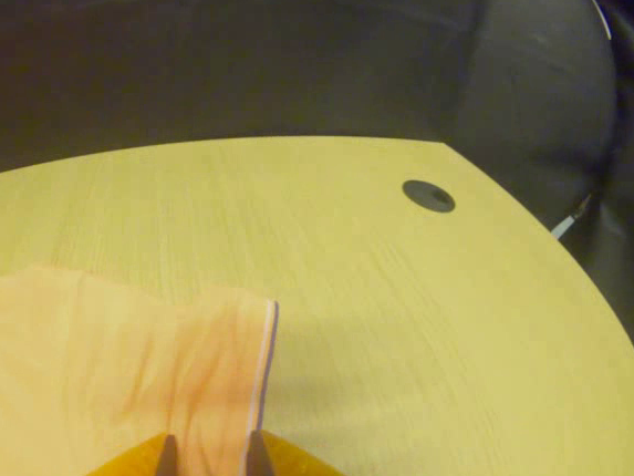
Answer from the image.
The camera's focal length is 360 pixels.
| point x=448, y=165 depth (from camera) | 41.9cm |
| point x=304, y=105 depth (from camera) | 39.7cm |
| point x=35, y=166 distance to camera | 31.2cm |
